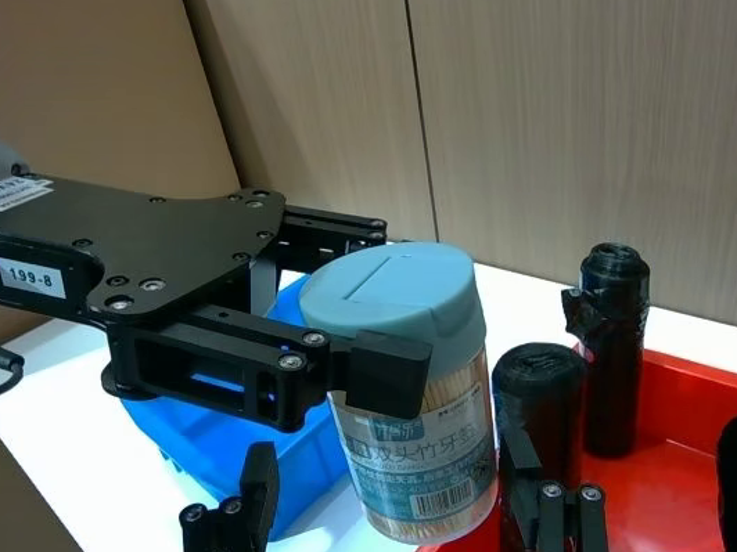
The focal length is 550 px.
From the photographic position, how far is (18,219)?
0.157m

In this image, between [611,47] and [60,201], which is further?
[611,47]

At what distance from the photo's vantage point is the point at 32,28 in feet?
2.224

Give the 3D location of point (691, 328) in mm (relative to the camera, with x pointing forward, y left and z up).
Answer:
(515, -310, -51)

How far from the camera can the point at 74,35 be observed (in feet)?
2.334

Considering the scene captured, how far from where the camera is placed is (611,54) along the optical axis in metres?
0.468

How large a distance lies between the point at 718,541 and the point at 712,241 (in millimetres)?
265

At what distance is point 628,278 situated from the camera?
1.080ft

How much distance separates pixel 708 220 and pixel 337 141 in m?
0.464

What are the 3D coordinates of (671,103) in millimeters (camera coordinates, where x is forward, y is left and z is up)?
(454, -255, 146)

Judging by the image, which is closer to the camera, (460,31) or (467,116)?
(460,31)

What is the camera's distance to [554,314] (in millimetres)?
572

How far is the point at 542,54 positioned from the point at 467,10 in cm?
9.0

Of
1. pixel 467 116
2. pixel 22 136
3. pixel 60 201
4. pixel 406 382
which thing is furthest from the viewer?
pixel 22 136

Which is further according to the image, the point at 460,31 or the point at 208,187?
the point at 208,187

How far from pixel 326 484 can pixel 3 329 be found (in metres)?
0.570

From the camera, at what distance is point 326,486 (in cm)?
41.8

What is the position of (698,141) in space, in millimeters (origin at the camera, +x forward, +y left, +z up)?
(454, -279, 113)

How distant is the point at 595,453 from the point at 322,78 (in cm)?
55.5

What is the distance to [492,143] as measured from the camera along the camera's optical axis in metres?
0.592

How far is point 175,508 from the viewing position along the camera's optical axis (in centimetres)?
43.5

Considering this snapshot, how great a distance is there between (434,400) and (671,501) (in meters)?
0.311

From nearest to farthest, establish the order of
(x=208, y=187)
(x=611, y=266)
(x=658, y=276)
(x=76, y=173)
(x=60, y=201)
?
(x=60, y=201), (x=611, y=266), (x=658, y=276), (x=76, y=173), (x=208, y=187)
